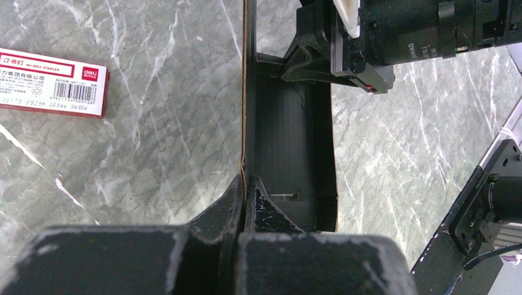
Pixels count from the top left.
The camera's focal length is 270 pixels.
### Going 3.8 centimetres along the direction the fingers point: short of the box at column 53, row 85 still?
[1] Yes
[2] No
1

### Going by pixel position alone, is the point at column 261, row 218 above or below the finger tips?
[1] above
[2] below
2

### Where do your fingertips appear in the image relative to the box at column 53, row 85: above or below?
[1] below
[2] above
1

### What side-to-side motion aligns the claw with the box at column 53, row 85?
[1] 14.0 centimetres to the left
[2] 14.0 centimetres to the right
1

